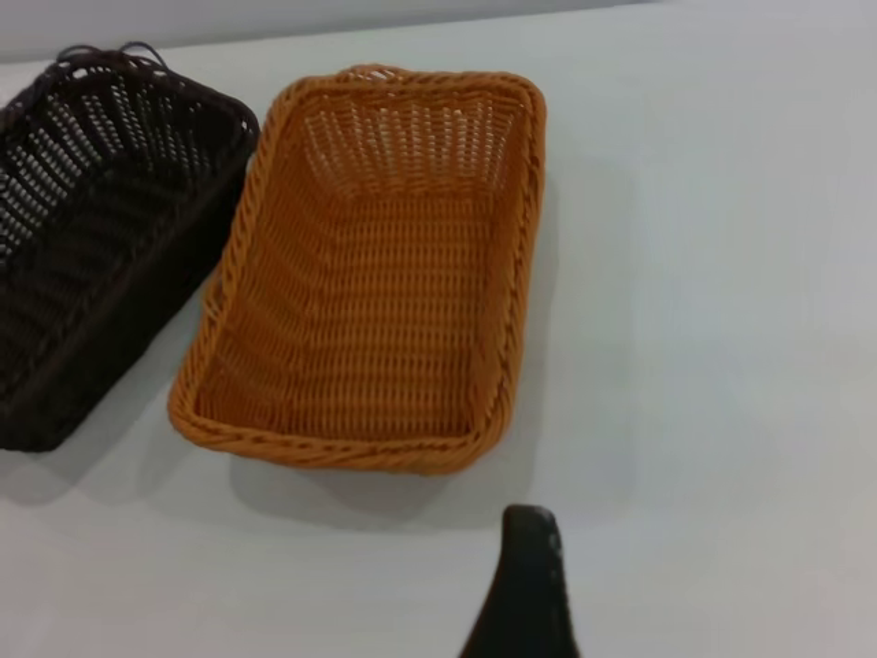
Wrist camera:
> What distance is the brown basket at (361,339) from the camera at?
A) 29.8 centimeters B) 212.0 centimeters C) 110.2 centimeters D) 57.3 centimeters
D) 57.3 centimeters
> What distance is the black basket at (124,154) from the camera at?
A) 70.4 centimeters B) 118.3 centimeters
A) 70.4 centimeters
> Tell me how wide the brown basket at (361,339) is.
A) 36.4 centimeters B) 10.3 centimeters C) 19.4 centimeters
C) 19.4 centimeters
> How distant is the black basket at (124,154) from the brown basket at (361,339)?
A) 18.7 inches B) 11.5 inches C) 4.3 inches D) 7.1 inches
B) 11.5 inches
